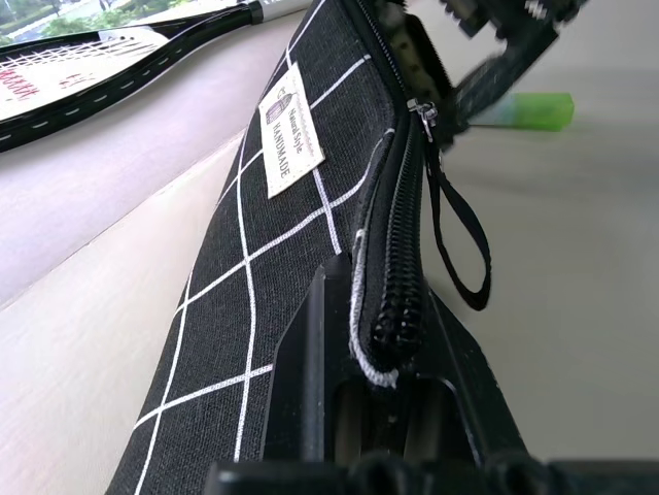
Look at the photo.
(1) What is the true 3D distance from the spot at pixel <21, 345> to the spot at pixel <388, 200> in centimetres? Round it. Don't use digits.
Solution: fifteen centimetres
(2) Say how far the grid pouch near <300, 259> is from the spot at pixel <28, 71>. Use centimetres. Round it. Don't use digits. If something is missing from the image, reply 'null'.
Solution: thirty-three centimetres
(3) Give me the range from the camera to the spot at pixel <22, 464>. Use centimetres. Round it. Don't use digits.
Solution: twelve centimetres
